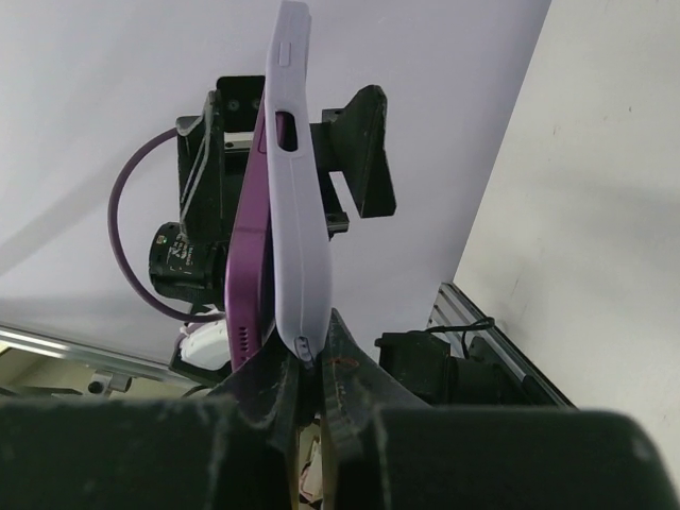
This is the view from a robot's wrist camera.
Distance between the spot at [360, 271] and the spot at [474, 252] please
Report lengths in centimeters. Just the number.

20.2

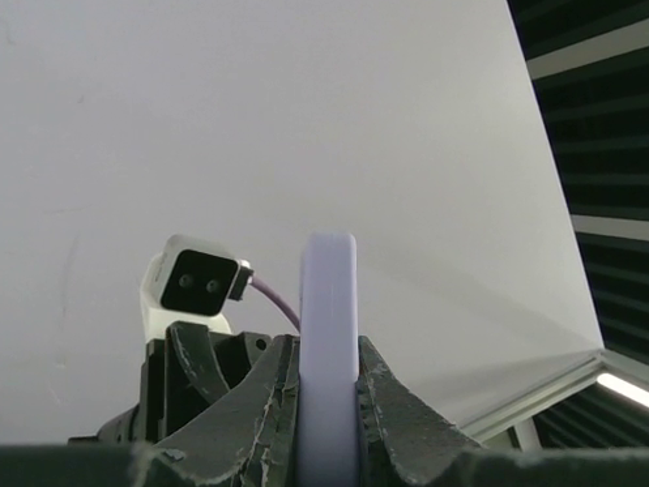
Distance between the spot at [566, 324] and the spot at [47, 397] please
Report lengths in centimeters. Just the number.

83.5

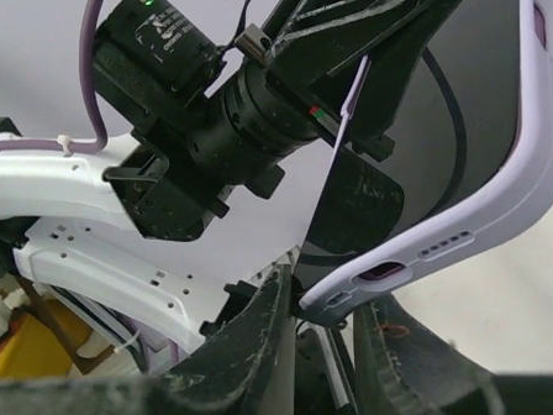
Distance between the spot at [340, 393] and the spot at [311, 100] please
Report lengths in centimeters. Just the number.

38.8

